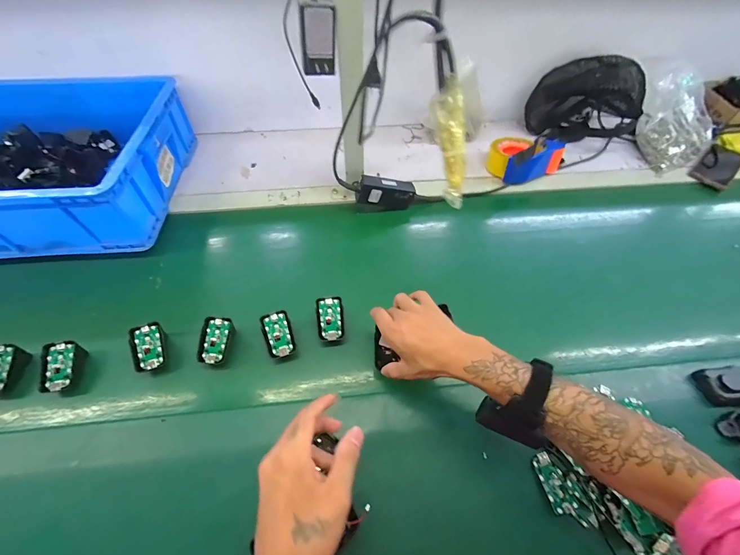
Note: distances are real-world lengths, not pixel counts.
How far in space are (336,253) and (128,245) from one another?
1.280ft

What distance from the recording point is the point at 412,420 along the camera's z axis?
471mm

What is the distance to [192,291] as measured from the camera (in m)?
0.608

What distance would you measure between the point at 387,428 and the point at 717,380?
0.481 metres

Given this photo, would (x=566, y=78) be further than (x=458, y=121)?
Yes

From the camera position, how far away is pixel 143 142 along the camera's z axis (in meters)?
0.586

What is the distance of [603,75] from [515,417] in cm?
84.6

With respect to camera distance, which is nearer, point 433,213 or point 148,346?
point 148,346

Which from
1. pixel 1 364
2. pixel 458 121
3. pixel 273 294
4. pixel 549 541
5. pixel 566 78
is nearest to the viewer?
pixel 458 121

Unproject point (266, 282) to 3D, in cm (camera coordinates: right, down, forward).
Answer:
(-21.9, 1.0, 67.8)

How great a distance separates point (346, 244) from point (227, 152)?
375 millimetres

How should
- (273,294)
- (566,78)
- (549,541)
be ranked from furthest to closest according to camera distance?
(566,78) > (273,294) > (549,541)

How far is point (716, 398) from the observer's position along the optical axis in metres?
0.469

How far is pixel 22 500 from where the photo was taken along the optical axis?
0.393 metres

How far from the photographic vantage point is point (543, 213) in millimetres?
1009

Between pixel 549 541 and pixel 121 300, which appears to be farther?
pixel 121 300

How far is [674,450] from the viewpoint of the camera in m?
0.277

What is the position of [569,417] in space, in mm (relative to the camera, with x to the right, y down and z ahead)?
(193, 136, 312)

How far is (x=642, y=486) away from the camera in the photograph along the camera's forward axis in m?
0.282

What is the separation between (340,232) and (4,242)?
1.933ft

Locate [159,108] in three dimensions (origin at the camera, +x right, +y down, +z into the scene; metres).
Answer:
(-0.439, -0.351, 0.671)

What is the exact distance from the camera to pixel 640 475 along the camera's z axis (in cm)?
28.1

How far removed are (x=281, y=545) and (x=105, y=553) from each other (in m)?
0.321
